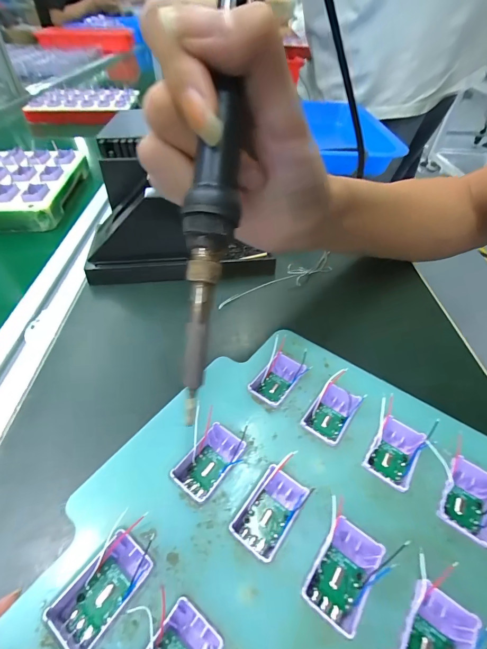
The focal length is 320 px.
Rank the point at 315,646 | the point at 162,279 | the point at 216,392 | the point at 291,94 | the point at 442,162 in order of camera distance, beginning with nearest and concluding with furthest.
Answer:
the point at 315,646 → the point at 291,94 → the point at 216,392 → the point at 162,279 → the point at 442,162

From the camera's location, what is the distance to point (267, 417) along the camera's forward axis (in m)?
0.155

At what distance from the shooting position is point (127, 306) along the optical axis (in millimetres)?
278

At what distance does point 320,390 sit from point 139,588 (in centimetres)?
11.1

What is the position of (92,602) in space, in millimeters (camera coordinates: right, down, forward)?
(-53, 98, 112)

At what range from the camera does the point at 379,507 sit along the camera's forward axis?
5.11 inches

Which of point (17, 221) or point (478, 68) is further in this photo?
point (478, 68)

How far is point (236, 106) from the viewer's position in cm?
12.0

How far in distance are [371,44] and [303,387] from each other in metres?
0.677

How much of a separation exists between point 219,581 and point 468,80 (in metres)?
0.899

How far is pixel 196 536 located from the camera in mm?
120

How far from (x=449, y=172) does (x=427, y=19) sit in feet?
7.112

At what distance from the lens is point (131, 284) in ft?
0.888

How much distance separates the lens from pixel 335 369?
17.7cm

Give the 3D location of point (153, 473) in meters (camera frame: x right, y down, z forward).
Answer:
(-0.039, 0.064, 0.136)

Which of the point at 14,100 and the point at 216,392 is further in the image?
the point at 14,100

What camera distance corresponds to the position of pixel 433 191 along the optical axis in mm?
275

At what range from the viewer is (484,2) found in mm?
544

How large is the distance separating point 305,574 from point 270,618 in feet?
0.059

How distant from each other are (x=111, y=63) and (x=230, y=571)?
1734 millimetres

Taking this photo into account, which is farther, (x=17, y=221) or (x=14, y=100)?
(x=14, y=100)

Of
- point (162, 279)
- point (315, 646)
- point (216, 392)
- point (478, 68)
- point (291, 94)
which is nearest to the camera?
point (315, 646)

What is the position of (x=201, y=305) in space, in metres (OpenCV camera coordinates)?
(-0.016, -0.007, 0.122)
